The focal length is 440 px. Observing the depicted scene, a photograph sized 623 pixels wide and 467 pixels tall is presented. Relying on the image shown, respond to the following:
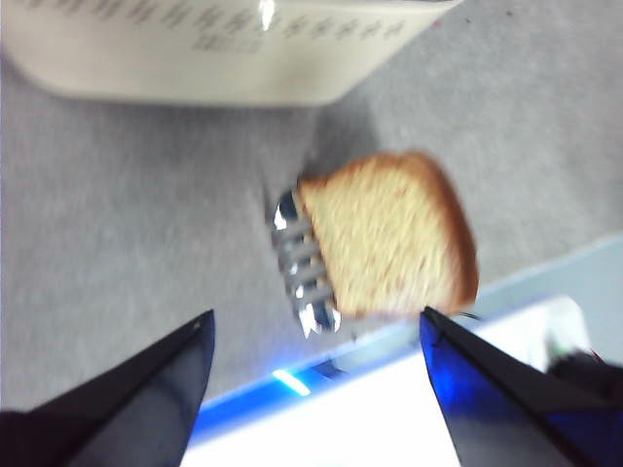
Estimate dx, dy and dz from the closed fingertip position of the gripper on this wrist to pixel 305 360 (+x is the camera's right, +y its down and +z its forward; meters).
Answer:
(-0.011, 0.077, 0.229)

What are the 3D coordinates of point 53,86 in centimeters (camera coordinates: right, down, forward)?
(-16.5, -9.2, 27.6)

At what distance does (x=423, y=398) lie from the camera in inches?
15.84

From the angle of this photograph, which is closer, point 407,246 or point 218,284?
point 407,246

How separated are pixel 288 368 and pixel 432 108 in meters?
0.27

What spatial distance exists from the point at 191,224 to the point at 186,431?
239 mm

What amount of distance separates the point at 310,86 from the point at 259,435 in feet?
0.88

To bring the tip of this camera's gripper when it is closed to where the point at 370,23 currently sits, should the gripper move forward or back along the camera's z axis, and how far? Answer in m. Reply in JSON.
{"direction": "forward", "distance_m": 0.080}

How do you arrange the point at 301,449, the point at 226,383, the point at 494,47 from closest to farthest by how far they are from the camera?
the point at 226,383 → the point at 301,449 → the point at 494,47

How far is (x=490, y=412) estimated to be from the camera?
0.303 ft

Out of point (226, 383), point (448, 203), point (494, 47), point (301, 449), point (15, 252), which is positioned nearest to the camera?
point (448, 203)

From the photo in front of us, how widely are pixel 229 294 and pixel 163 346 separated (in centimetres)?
23.9

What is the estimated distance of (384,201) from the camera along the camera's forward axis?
10.97 inches

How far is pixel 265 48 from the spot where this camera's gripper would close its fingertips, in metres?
0.16

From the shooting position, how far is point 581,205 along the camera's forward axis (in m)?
0.47

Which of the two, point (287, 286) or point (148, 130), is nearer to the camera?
point (148, 130)

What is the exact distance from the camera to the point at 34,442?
0.06 meters

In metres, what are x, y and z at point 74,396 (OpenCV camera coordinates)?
(-0.046, 0.031, 0.084)

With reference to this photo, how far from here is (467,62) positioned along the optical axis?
426 mm

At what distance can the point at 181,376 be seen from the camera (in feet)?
0.34

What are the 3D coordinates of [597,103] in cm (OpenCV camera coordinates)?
(30.3, -14.2, 48.3)

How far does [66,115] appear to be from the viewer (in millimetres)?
304

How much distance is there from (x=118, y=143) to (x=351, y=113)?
0.615 ft

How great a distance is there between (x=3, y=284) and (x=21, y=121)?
0.357 feet

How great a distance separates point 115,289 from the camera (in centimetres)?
31.4

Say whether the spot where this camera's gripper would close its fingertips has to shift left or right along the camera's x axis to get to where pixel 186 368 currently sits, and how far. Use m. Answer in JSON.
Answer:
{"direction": "left", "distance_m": 0.032}
